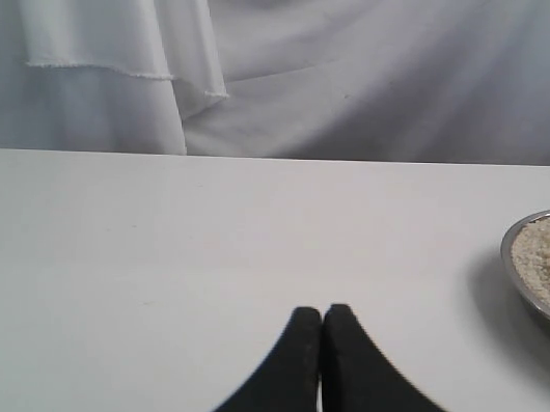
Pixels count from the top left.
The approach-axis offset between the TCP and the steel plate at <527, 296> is 22.2 centimeters.
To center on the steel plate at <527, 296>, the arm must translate right.
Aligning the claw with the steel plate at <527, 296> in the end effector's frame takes 14.7 centimeters right and 10.2 centimeters down.
